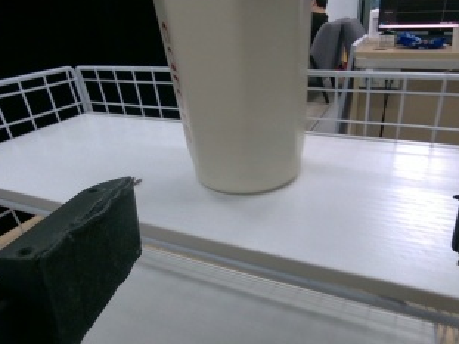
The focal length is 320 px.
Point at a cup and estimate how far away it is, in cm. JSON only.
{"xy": [239, 86], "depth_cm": 15.5}
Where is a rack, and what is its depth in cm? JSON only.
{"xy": [385, 154], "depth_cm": 22.5}
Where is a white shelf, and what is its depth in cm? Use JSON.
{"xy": [384, 211], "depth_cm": 16.5}
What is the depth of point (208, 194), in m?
0.191
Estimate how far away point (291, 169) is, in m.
0.191
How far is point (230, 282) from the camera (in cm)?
37.1
